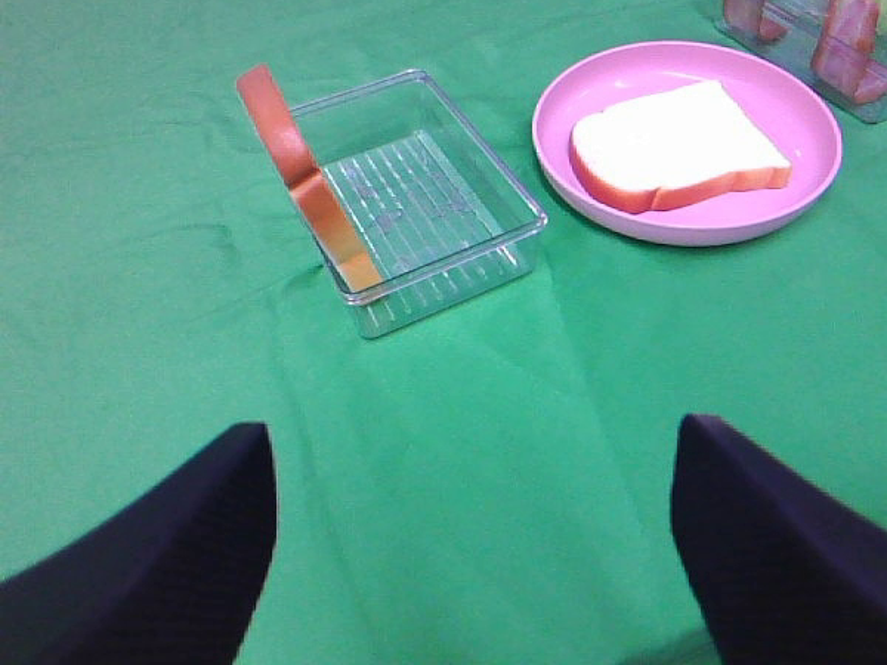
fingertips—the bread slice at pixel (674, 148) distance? 432 mm.
